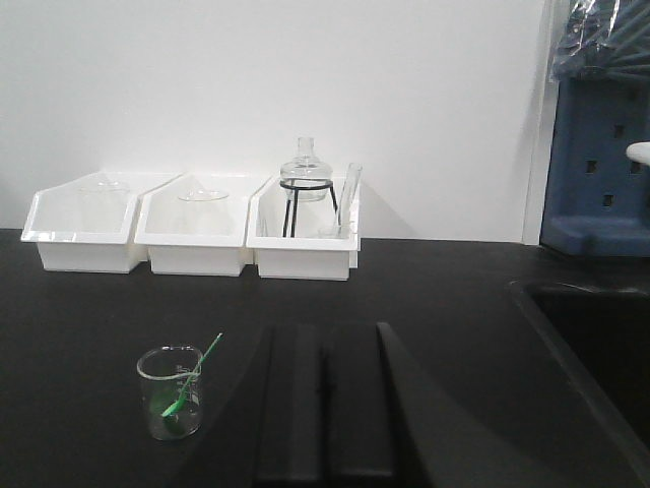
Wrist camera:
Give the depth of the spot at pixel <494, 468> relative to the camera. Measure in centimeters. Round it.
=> 7 cm.
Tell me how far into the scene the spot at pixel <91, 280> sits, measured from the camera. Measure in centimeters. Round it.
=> Somewhere near 71 cm.
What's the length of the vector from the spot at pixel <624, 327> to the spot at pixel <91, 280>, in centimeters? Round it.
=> I'd say 68 cm.
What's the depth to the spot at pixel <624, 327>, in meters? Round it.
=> Maybe 0.58 m.
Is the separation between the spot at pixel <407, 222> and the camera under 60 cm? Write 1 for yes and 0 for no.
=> 0
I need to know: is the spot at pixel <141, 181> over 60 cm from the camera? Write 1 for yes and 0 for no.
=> 1
